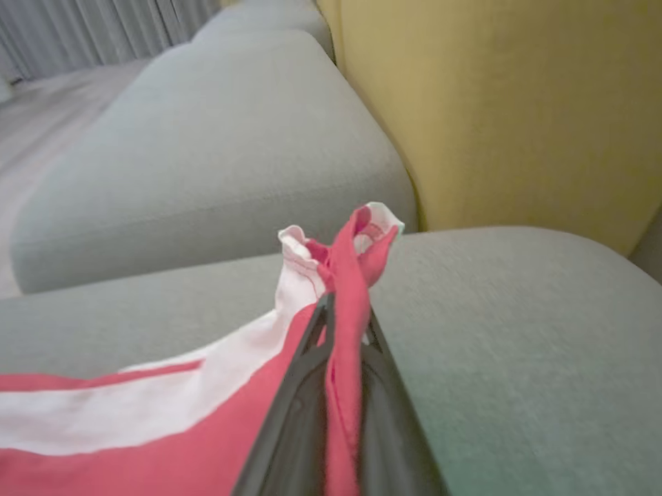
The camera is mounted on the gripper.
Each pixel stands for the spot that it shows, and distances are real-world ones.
As the crow flies, point [438, 53] to point [5, 21] is 159.1 inches.
The distance separating point [498, 359] and point [469, 355] is roughly 0.6 inches.
Along the optical axis, point [5, 21] is offset behind point [495, 442] by 104.4 inches.
The distance from point [495, 442] to point [427, 160] is 14.6 inches.
Of point [498, 359] and point [438, 53], the one in front from the camera's view is point [498, 359].
The distance between the lens and point [469, 355] is 7.4 inches.
